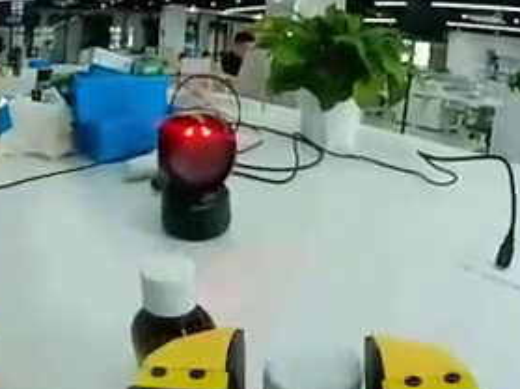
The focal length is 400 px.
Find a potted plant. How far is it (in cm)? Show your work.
Position in the image: (343, 67)
Opposite edges: (273, 91), (404, 63)
Span in pixels = √((404 - 273)² + (91 - 63)²) = 134 px
Physical span ≈ 28.2 cm
Distance from the camera = focal length × physical span / span in pixels = 400 × 28.2 / 134 = 84.2 cm
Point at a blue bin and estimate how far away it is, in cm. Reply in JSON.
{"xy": [120, 107], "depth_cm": 60.2}
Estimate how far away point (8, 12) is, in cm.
373.7
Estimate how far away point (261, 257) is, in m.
0.390
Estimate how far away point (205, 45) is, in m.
5.393
